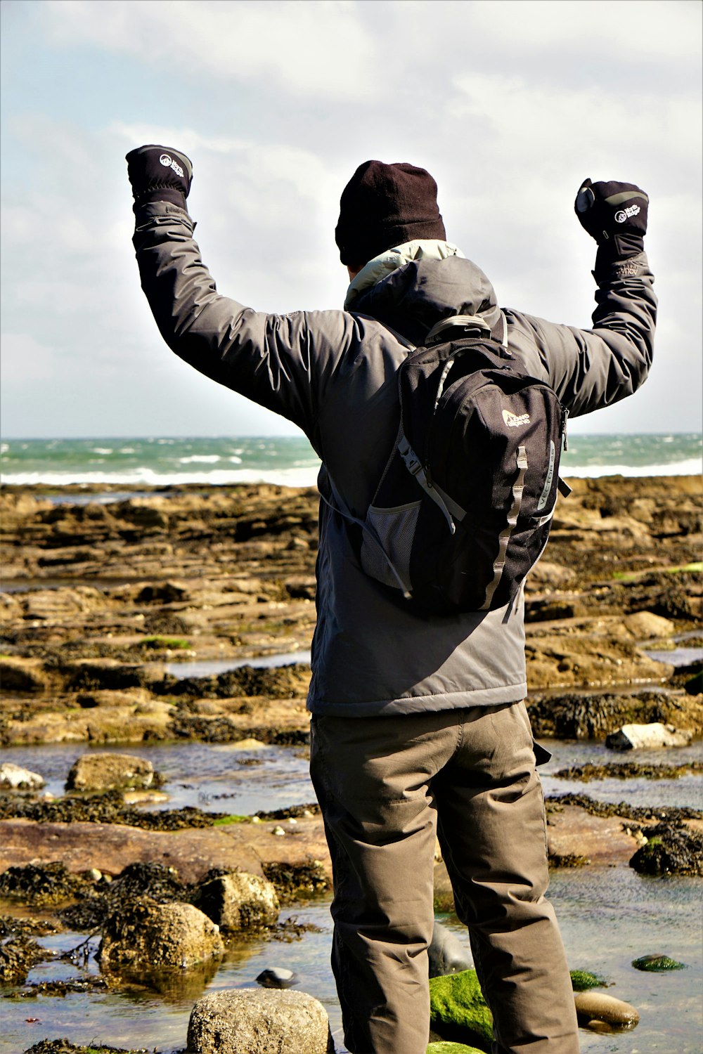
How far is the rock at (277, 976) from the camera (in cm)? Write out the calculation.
Edges: (256, 978), (298, 980)
Physical size ≈ 16.2 cm
Size in the image = √((298 - 256)² + (980 - 978)²) = 42 px
Focal length ≈ 1110 px
Depth = focal length × physical size / size in the image = 1110 × 16.2 / 42 = 428.1 cm
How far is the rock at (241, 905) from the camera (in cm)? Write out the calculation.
Edges: (192, 901), (279, 901)
Physical size ≈ 38.7 cm
Size in the image = 279 - 192 = 87 px
Depth = focal length × physical size / size in the image = 1110 × 38.7 / 87 = 493.8 cm
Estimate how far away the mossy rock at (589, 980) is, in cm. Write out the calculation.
Edges: (572, 987), (607, 982)
Physical size ≈ 13.3 cm
Size in the image = √((607 - 572)² + (987 - 982)²) = 35 px
Depth = focal length × physical size / size in the image = 1110 × 13.3 / 35 = 421.8 cm
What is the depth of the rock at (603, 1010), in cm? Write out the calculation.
Edges: (575, 1007), (640, 1018)
Physical size ≈ 22.8 cm
Size in the image = √((640 - 575)² + (1018 - 1007)²) = 66 px
Depth = focal length × physical size / size in the image = 1110 × 22.8 / 66 = 383.5 cm
